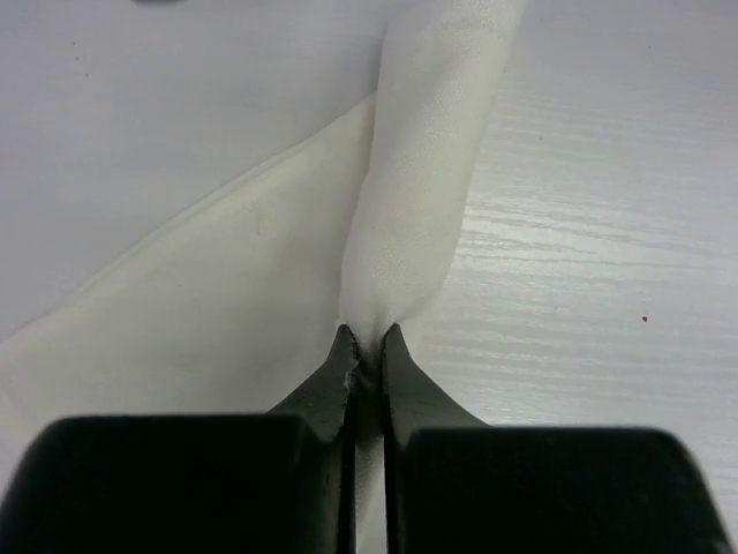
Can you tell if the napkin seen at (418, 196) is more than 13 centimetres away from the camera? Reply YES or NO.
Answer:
YES.
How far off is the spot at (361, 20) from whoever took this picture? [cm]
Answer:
17.5
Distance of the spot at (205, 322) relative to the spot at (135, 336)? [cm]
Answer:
2.8
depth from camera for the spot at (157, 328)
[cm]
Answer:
17.1
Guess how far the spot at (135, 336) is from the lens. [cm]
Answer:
17.1
